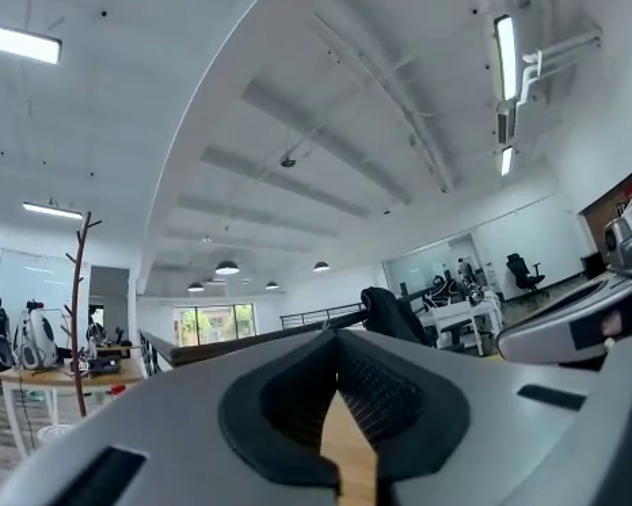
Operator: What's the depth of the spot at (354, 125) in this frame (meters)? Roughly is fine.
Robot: Approx. 2.69 m.
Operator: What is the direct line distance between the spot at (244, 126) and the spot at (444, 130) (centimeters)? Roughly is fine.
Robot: Approx. 332 cm.
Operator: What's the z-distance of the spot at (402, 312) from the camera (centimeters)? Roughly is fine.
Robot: Approx. 136 cm.
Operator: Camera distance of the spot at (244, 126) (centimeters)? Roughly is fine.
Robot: Approx. 254 cm.
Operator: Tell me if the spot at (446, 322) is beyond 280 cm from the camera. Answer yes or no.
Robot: No.
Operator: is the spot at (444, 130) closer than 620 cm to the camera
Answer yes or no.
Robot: Yes.
